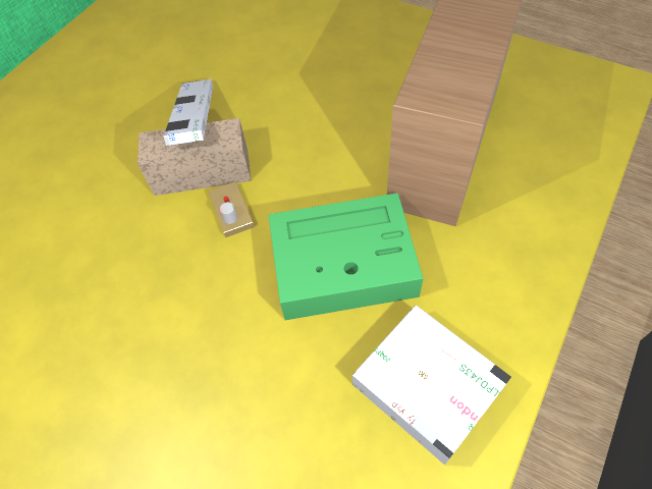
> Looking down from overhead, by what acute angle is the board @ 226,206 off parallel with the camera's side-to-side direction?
approximately 68 deg
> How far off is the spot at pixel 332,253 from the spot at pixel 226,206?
approximately 5.7 inches
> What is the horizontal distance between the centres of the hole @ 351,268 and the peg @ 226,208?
approximately 6.7 inches
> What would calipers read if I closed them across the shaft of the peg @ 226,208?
approximately 0.7 inches
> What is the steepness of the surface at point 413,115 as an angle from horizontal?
approximately 89 deg
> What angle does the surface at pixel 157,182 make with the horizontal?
approximately 90 deg
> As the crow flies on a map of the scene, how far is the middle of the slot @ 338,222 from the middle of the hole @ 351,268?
approximately 2.4 inches
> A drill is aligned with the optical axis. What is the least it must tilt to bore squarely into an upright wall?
approximately 58 deg
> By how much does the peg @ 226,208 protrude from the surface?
approximately 0.8 inches
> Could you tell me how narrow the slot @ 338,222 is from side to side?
approximately 0.9 inches
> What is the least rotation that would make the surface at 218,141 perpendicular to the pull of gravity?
approximately 0 deg
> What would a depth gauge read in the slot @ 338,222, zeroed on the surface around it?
approximately 0.2 inches
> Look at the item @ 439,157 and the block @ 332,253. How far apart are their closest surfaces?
approximately 0.2 inches
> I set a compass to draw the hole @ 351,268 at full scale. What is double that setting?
approximately 0.6 inches
